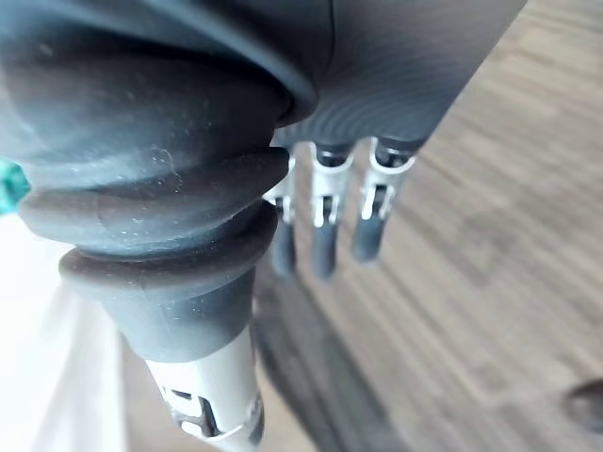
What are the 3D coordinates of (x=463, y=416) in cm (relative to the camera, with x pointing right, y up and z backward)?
(31.0, -32.9, -52.1)

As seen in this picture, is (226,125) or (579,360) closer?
(226,125)

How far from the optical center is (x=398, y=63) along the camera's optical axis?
0.07 meters

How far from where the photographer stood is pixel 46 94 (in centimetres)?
4.0

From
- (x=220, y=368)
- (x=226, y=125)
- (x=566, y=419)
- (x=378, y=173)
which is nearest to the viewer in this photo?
(x=226, y=125)

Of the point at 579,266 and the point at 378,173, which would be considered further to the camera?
the point at 579,266

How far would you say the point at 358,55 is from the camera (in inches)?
2.60

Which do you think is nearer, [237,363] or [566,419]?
[237,363]

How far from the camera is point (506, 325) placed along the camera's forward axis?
1.685ft

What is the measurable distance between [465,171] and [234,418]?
0.70 metres

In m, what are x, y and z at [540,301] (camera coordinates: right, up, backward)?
(0.426, -0.111, -0.490)

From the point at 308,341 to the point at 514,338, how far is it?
472 millimetres

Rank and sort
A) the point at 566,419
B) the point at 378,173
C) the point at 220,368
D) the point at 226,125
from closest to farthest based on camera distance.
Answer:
the point at 226,125 → the point at 220,368 → the point at 378,173 → the point at 566,419

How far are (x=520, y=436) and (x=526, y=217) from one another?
0.38 metres

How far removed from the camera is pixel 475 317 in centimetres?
54.7

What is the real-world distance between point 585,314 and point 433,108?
1.910 feet

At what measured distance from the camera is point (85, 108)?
0.04 m

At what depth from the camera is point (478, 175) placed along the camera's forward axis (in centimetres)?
60.4

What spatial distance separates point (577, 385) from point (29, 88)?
671 millimetres

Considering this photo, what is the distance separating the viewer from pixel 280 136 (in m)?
0.09

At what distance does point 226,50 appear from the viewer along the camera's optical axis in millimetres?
48

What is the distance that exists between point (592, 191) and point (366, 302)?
469 millimetres

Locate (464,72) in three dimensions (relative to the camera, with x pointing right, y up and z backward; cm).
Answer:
(4.5, 4.4, -7.6)
